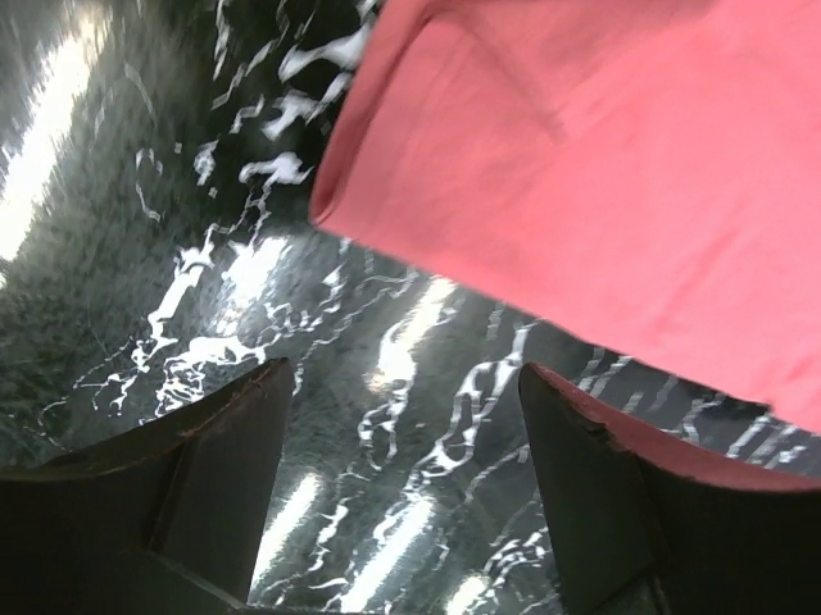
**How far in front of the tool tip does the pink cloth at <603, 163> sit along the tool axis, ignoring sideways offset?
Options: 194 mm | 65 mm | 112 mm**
112 mm

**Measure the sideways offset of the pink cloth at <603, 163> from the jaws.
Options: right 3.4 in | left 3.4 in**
right 3.4 in

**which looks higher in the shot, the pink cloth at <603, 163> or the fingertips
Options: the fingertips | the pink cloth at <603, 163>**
the pink cloth at <603, 163>

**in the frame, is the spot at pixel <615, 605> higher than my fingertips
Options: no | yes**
no

